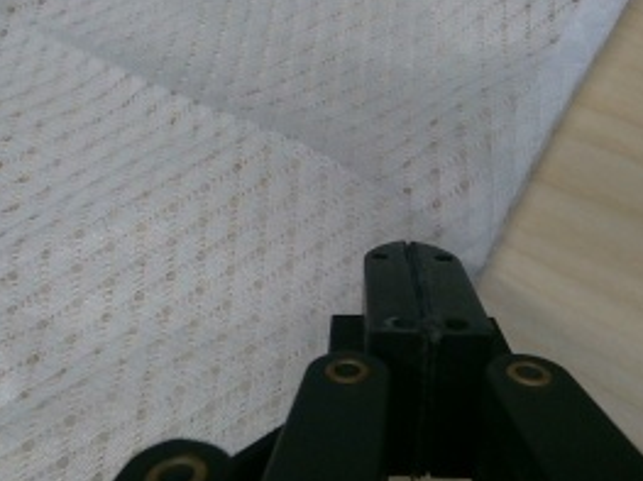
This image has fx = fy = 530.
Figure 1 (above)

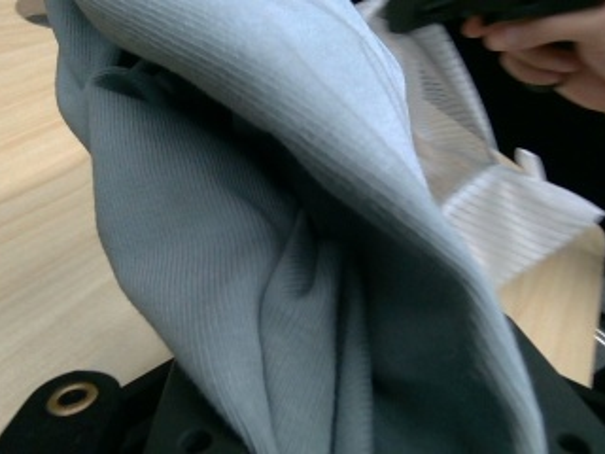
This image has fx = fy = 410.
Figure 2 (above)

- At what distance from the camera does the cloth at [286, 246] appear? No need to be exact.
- 0.08 metres
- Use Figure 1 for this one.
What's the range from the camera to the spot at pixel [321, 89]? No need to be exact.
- 0.14 metres
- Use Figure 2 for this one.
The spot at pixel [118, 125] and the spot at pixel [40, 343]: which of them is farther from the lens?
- The spot at pixel [40, 343]
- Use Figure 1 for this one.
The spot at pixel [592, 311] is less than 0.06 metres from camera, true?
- No
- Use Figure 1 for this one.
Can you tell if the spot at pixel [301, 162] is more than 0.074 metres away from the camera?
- Yes
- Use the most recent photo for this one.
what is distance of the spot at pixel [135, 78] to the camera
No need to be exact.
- 0.07 metres
